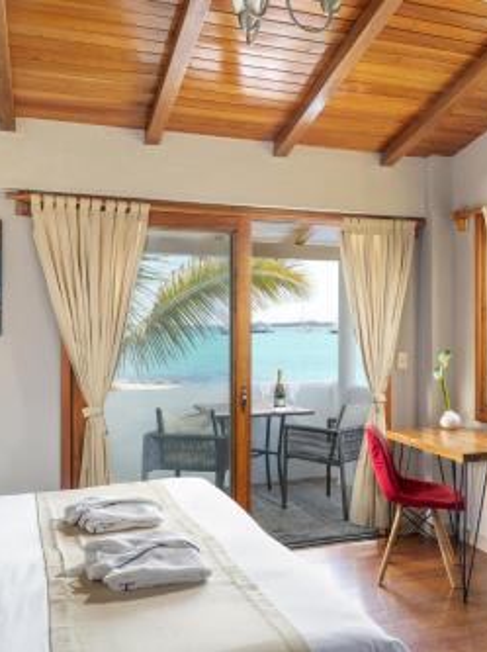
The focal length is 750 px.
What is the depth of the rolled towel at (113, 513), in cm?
261.9
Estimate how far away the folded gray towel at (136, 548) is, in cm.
218.4
